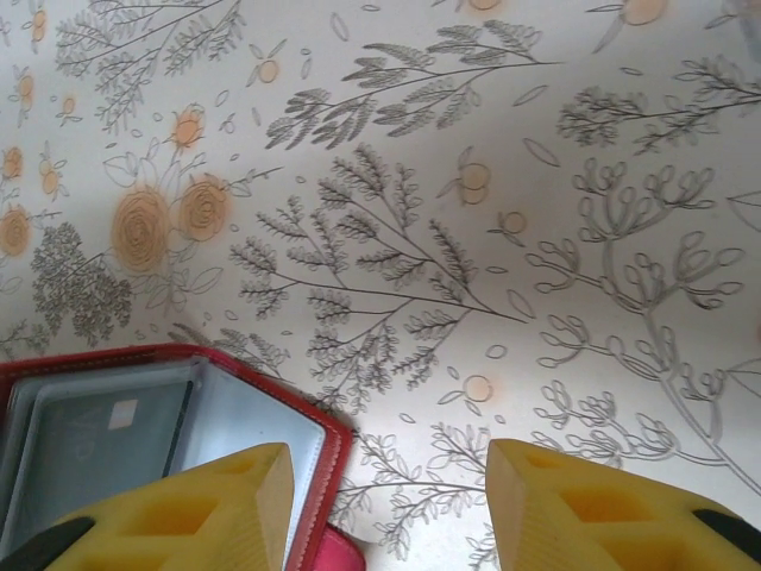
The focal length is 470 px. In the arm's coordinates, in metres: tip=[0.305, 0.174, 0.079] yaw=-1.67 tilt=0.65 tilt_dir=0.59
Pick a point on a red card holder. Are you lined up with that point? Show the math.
Red card holder: pixel (337, 550)
Spot straight below the gripper: (475, 401)
Gap right in the image ≈ -0.053 m
Gap up in the image ≈ -0.059 m
Image right, in the arm's axes = (cos(yaw), sin(yaw)) = (cos(-1.67), sin(-1.67)) = (-0.099, -0.995)
Image up, in the arm's axes = (-sin(yaw), cos(yaw)) = (0.995, -0.099)
Move = gap right × image right + gap up × image up = -0.053 × (-0.099, -0.995) + (-0.059) × (0.995, -0.099) = (-0.053, 0.059) m
New position = tip + move = (0.305, 0.174) + (-0.053, 0.059) = (0.252, 0.233) m
Length of the move = √((-0.053)² + 0.059²) = 0.079 m
Lined up (within 0.02 m)? 0.079 ≥ 0.02, so no
